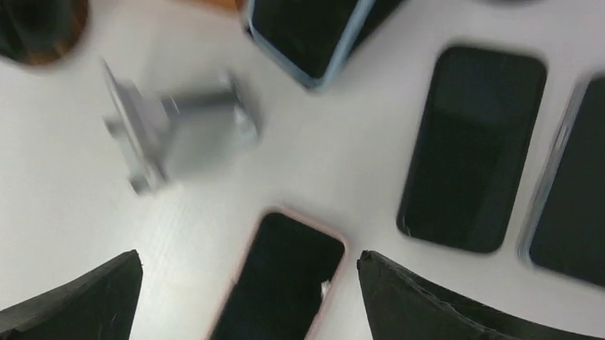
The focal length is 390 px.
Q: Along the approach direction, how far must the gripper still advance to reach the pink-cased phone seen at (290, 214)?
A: About 109 mm
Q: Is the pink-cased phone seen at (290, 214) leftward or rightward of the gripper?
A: Right
